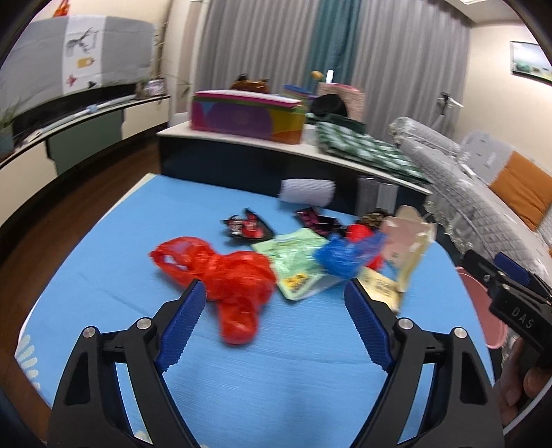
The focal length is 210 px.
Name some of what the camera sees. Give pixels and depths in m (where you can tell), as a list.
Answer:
- blue table (103, 269): 0.205 m
- red plastic bag (224, 275): 0.171 m
- blue bag (345, 251): 0.241 m
- open cream carton (410, 241)
- green wrapper (296, 261): 0.268 m

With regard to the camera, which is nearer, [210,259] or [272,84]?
[210,259]

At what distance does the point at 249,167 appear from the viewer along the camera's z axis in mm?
389

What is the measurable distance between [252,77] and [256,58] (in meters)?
0.22

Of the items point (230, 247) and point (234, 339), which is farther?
point (230, 247)

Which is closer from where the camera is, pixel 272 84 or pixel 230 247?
pixel 230 247

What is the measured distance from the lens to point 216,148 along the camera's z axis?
1.232 feet

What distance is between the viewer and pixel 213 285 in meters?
0.18

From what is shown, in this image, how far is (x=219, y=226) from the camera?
321 millimetres

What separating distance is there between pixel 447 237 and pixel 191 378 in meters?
1.12

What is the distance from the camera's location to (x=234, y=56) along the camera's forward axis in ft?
5.34

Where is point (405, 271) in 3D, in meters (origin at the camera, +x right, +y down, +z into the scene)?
(0.153, 0.055, 0.214)

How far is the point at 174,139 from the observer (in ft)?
1.23

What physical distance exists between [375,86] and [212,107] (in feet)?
6.71

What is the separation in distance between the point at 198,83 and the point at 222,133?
6.823 feet

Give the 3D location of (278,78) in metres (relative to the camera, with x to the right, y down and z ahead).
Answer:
(0.026, -1.444, 1.737)

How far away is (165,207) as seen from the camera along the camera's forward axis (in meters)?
0.33

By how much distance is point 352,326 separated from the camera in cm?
21.7
